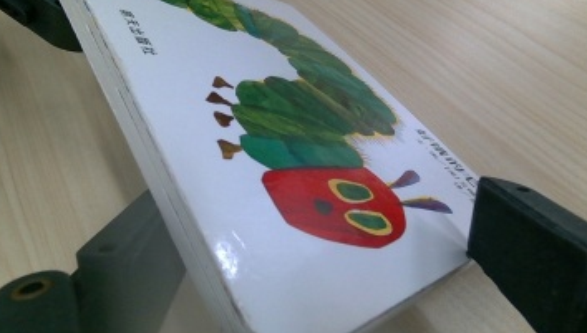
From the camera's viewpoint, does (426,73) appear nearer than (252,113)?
No

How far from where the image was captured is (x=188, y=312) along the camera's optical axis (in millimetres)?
133

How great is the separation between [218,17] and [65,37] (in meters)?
0.062

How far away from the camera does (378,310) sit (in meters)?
0.072

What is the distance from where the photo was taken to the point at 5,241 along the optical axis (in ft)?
0.513

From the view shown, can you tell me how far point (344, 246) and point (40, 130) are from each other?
19.1cm

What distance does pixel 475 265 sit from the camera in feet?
0.441

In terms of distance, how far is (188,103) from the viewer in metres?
0.094

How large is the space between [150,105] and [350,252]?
0.059 meters

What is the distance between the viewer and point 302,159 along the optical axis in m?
0.098

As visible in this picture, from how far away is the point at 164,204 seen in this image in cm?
7.7

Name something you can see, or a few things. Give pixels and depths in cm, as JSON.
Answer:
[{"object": "book", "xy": [297, 143], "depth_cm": 10.3}]

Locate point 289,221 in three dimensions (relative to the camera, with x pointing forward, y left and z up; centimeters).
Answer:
(7.9, 0.1, -1.2)

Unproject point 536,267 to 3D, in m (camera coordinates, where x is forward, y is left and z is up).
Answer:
(0.072, -0.050, -0.021)

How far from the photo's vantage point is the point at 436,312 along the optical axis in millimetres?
127

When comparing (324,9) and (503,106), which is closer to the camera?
(503,106)

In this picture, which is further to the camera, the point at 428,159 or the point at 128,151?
the point at 128,151

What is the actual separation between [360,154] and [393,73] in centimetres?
10.3
